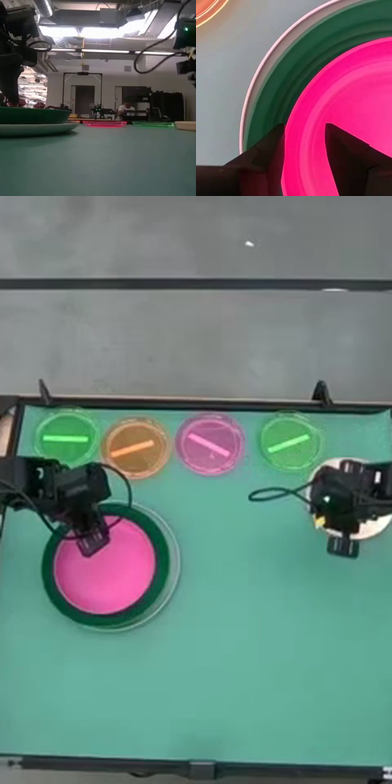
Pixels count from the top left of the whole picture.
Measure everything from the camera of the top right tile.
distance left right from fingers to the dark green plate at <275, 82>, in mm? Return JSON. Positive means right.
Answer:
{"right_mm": -20}
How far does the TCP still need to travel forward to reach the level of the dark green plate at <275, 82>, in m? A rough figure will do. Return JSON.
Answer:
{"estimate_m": 0.04}
